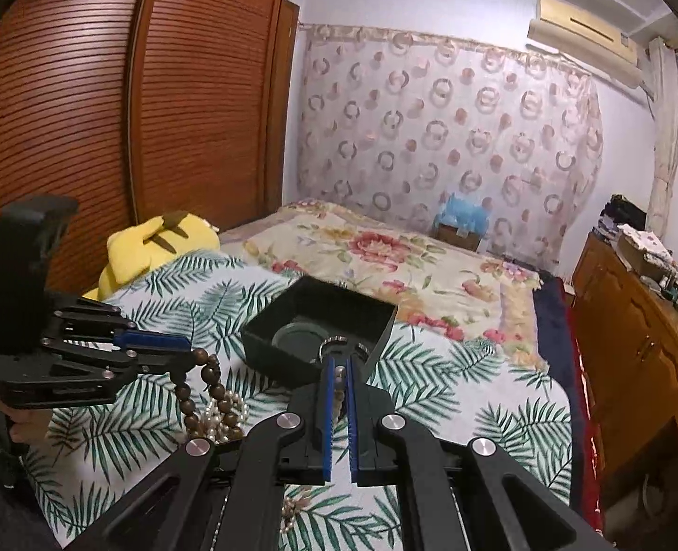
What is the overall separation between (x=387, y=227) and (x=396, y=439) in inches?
57.26

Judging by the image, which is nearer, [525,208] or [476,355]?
[476,355]

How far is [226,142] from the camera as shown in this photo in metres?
1.09

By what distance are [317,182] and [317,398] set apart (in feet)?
7.83

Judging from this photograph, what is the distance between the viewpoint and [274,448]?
6.5 cm

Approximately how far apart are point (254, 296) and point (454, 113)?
1.94 meters

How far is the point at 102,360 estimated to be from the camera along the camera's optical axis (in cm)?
12.2

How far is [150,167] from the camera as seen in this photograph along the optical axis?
2.620ft

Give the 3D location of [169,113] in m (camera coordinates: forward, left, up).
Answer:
(0.778, 0.591, 0.581)

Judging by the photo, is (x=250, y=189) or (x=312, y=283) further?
(x=250, y=189)

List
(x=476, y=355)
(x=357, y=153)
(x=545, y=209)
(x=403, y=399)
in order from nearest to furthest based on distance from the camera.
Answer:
(x=403, y=399) < (x=476, y=355) < (x=545, y=209) < (x=357, y=153)

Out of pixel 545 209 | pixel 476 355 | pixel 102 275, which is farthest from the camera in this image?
pixel 545 209

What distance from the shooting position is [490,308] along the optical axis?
37.15 inches

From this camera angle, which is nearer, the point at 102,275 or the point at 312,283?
the point at 312,283

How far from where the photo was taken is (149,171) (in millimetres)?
799

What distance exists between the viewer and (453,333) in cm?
80.0

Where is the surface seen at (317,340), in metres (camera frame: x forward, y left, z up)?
(0.349, 0.026, -0.079)

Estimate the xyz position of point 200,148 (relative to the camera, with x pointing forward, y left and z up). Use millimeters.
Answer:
(978, 546, 511)

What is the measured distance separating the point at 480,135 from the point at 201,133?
5.611ft

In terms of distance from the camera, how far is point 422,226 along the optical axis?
211.6 centimetres

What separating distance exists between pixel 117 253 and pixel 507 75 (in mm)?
2268

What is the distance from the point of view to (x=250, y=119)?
1170 millimetres

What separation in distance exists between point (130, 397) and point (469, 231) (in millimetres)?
1976
